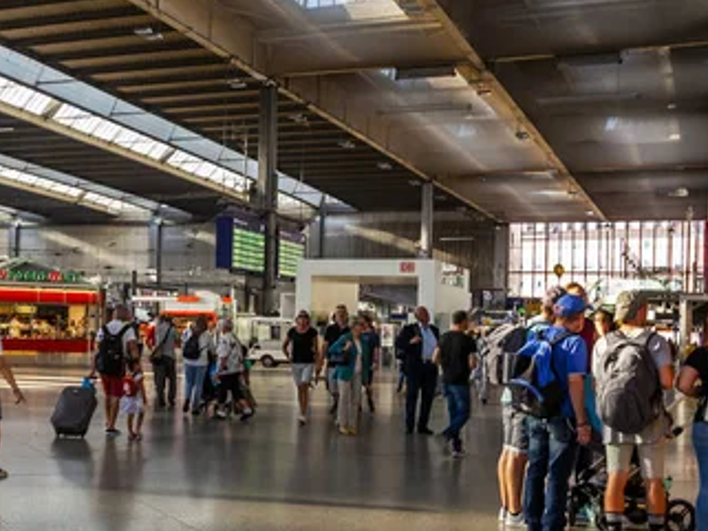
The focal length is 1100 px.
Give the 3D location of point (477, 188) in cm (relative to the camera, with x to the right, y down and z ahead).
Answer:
(557, -347, 5060)

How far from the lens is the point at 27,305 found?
114ft

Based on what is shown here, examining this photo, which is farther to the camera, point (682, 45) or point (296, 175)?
point (296, 175)

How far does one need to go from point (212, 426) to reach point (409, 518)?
7.44 meters

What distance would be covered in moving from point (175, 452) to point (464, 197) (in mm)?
41006

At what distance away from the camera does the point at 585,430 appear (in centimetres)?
676

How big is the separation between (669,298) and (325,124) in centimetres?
1919

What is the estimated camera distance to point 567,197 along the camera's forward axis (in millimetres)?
52295

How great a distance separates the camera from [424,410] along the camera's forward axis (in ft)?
48.4

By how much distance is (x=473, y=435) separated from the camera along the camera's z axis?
49.2ft

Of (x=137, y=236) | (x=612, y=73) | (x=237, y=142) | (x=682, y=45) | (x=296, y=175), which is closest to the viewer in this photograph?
(x=682, y=45)

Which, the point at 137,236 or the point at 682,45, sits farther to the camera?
the point at 137,236

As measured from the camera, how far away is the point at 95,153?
144ft

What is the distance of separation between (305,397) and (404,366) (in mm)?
2212

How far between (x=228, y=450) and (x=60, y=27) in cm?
1608

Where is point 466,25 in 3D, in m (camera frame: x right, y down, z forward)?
(2.40, -5.15, 24.17)

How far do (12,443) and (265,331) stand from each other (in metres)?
26.4

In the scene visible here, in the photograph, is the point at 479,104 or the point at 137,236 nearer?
the point at 479,104

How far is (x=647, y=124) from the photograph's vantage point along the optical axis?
117ft

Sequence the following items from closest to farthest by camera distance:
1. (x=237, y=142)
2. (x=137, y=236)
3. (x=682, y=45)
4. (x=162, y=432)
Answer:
1. (x=162, y=432)
2. (x=682, y=45)
3. (x=237, y=142)
4. (x=137, y=236)

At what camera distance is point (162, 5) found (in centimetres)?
2267

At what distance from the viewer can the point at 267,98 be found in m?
29.3

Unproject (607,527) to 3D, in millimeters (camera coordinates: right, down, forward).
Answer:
(1579, 1638, 6894)
